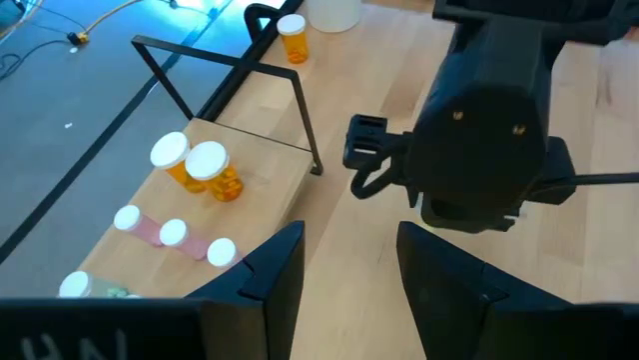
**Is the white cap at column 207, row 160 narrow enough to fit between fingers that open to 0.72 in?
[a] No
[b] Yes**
a

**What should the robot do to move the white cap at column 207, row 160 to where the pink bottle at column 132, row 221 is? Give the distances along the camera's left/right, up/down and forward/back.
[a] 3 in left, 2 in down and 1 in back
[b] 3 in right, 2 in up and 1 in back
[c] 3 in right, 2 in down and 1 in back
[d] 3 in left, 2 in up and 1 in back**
a

